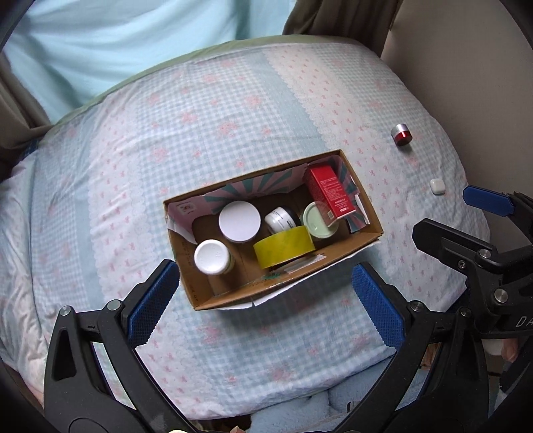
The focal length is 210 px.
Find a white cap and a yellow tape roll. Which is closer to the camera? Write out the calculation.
White cap: at (239, 220), depth ≈ 33.8 cm
Yellow tape roll: at (285, 245), depth ≈ 29.8 cm
Compare the depths: 29.8 < 33.8
Closer to the camera: yellow tape roll
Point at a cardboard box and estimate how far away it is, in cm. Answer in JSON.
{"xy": [191, 214], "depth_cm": 35.9}
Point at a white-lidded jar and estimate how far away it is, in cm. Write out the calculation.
Position in the image: (213, 259)
Edge pixels: (202, 242), (222, 274)
Span in the image = √((222 - 202)² + (274 - 242)²) = 38 px
True span ≈ 5.1 cm
Distance = focal length · true span / span in the image = 210 · 5.1 / 38 = 28.2 cm
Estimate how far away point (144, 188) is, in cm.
40.1
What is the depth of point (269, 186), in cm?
36.9
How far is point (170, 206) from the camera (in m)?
0.30
